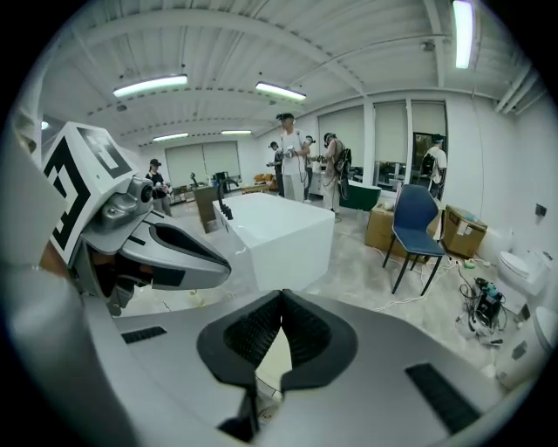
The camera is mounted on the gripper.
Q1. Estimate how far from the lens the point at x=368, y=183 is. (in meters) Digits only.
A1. 2.87

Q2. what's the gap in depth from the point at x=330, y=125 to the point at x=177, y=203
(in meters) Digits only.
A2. 1.89

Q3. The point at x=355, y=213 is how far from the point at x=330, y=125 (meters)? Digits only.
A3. 2.72

